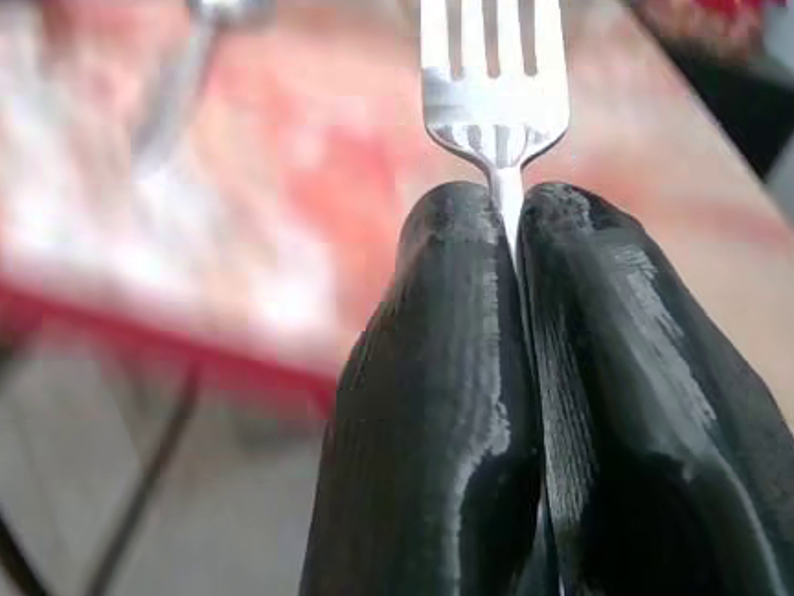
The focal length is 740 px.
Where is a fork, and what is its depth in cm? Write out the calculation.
Pixel: (499, 120)
Edges: (422, 80), (565, 68)
Size in the image = sqrt((565 - 422)^2 + (80 - 68)^2) = 144 px
Physical size: about 2.4 cm
Distance from the camera = focal length * physical size / size in the image = 740 * 2.4 / 144 = 12.3 cm
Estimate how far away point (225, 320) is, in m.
0.18
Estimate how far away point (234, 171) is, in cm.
23.5
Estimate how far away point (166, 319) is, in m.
0.17
